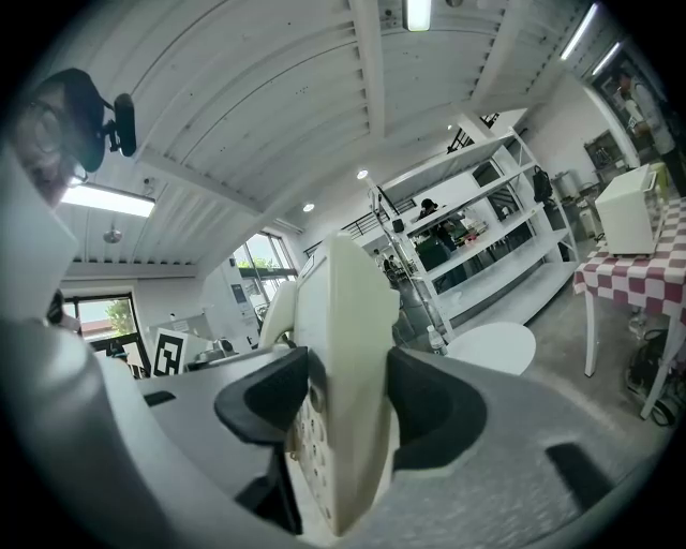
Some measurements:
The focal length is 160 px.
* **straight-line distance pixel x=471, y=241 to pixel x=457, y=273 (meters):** 0.81
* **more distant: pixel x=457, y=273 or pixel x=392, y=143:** pixel x=457, y=273
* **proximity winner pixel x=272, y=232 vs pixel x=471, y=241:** pixel x=471, y=241
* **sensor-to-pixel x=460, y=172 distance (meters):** 1.64
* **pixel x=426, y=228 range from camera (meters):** 1.75
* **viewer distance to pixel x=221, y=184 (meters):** 1.46
